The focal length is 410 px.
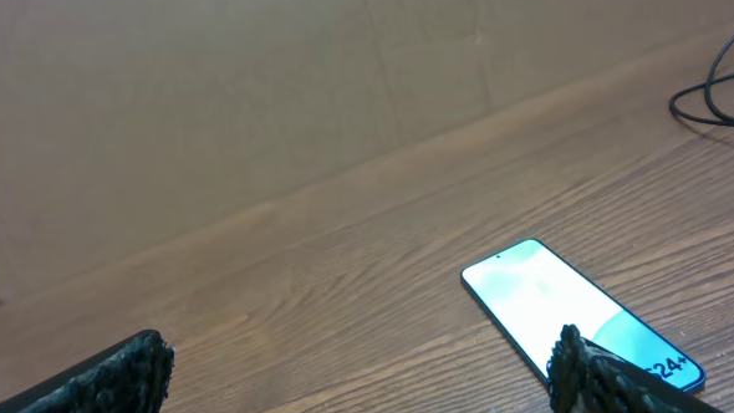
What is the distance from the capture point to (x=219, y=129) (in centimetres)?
57.3

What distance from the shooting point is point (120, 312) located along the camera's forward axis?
1.586ft

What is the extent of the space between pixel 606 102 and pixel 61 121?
2.390ft

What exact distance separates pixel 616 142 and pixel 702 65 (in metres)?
0.237

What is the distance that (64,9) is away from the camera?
482mm

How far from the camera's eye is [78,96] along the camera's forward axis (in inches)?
20.52

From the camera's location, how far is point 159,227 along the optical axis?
24.14 inches

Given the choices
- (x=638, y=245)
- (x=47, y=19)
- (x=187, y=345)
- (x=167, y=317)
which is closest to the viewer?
(x=638, y=245)

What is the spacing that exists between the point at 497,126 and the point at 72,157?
0.598 meters

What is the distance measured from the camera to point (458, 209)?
1.454ft

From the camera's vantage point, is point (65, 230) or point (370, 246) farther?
point (65, 230)

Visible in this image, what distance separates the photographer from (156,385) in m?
0.090

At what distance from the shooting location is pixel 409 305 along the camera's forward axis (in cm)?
34.3

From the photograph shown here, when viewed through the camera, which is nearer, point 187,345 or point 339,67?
point 187,345

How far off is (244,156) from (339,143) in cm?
14.1

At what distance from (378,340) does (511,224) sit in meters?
0.172

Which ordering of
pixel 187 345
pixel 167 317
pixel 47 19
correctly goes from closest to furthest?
pixel 187 345 → pixel 167 317 → pixel 47 19

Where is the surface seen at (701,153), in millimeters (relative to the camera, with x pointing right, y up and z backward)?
(325, 52, -391)

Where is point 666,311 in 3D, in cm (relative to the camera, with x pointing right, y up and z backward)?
(19.7, -6.9, -26.4)

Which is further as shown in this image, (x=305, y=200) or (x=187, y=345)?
(x=305, y=200)

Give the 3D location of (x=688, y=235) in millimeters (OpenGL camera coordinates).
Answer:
(249, -23, -310)

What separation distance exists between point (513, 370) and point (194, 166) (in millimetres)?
502

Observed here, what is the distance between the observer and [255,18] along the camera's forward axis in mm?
526
